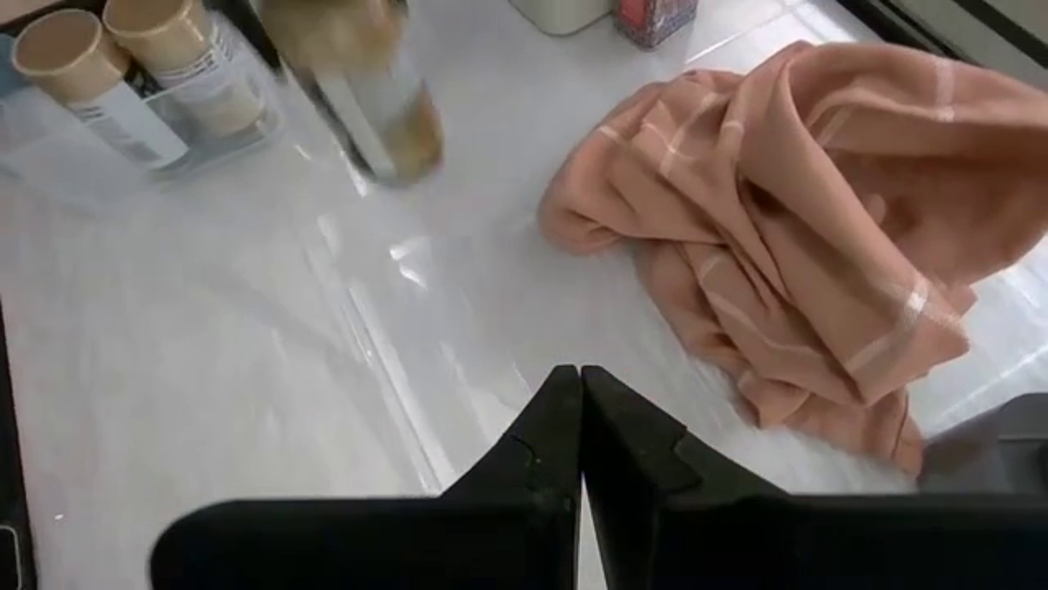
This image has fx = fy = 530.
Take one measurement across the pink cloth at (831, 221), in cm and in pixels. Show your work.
Real size ≈ 26.2 cm
Edge pixels: (617, 108), (973, 297)
Apparent size = √((973 - 617)² + (297 - 108)²) = 403 px
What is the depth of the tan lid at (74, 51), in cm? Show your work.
Real size ≈ 5.2 cm
Edge pixels: (38, 83), (102, 29)
Apparent size = √((102 - 38)² + (83 - 29)²) = 84 px
Depth = focal length · real size / apparent size = 530 · 5.2 / 84 = 32.8 cm
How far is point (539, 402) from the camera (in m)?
0.09
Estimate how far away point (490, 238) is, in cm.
39.6
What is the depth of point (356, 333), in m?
0.37
